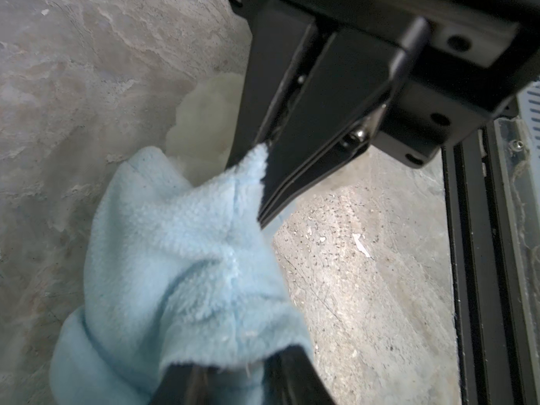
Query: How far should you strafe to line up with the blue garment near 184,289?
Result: 16 mm left
